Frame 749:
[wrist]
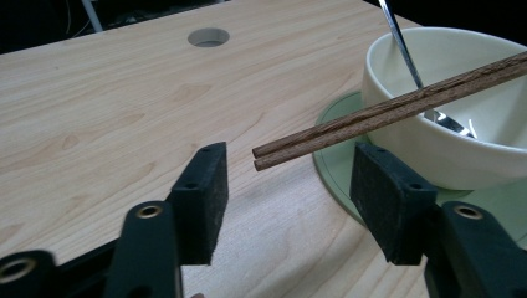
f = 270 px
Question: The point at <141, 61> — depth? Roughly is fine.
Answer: 288 millimetres

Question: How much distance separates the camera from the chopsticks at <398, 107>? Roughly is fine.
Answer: 122 millimetres

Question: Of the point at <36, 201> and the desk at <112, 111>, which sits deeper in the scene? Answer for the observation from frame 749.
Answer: the desk at <112, 111>

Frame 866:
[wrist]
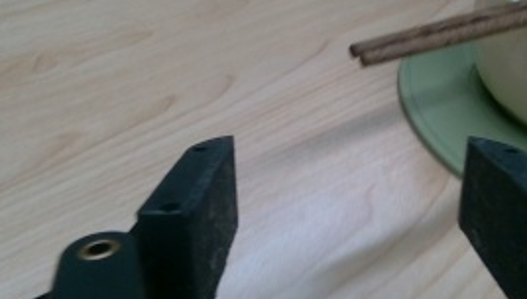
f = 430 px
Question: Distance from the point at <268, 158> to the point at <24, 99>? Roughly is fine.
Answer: 124 millimetres

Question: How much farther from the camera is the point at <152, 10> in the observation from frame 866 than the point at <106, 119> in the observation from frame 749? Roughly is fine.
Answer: 44 millimetres

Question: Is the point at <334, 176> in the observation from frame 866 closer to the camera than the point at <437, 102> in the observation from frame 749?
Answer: no

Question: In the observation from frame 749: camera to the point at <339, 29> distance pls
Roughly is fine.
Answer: 344 millimetres

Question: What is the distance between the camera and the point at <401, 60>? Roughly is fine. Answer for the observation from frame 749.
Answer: 202 millimetres

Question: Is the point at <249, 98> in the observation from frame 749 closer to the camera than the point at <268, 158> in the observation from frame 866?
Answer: no

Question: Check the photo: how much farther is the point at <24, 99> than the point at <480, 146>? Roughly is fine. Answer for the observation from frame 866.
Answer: 131 millimetres

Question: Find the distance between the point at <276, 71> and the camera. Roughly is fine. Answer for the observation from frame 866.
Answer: 236 millimetres

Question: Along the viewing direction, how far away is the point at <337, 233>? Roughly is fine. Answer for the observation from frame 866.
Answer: 171 millimetres

